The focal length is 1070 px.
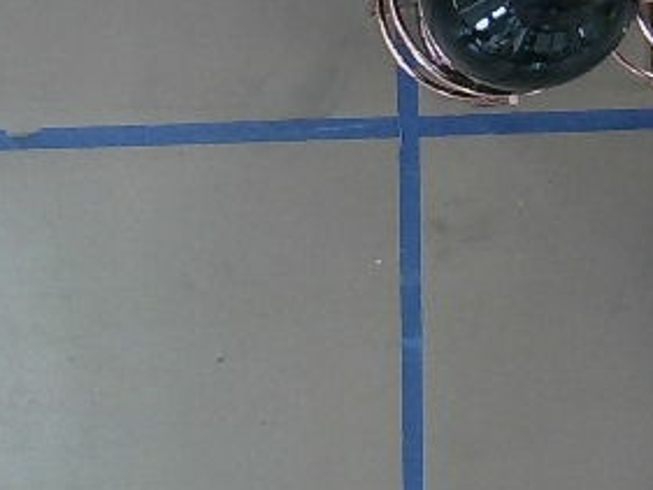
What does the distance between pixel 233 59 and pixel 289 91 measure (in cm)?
3.0

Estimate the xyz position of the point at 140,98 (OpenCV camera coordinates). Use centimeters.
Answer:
(-8.8, -6.9, 50.6)

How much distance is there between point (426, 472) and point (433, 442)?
0.051 ft

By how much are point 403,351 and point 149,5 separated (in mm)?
204

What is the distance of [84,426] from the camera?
1.726 feet

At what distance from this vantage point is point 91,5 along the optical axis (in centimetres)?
50.0

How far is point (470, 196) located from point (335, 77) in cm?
8.5

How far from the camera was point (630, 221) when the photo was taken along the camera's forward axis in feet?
1.681

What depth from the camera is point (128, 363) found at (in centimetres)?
52.2

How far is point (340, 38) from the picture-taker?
0.502 m

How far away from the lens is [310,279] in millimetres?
516

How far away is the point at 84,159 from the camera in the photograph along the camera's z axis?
20.06 inches

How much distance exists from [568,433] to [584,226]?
0.334 ft

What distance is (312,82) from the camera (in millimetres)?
504

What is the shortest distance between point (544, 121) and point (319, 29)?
4.52 inches

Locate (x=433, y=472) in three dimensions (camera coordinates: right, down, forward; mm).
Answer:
(52, 112, 528)

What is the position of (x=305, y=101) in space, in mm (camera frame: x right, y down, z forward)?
(-10, -68, 505)

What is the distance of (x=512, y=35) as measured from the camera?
0.329m
